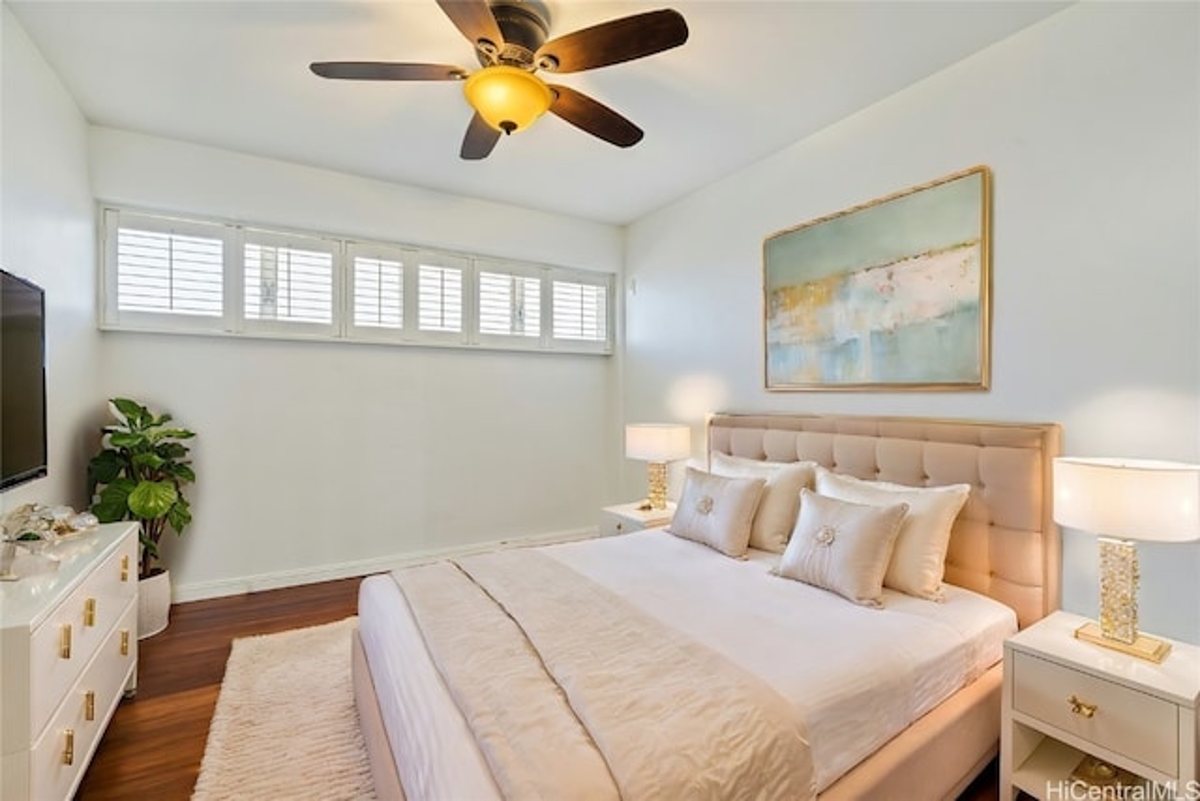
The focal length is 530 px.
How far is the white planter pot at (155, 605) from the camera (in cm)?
291.0
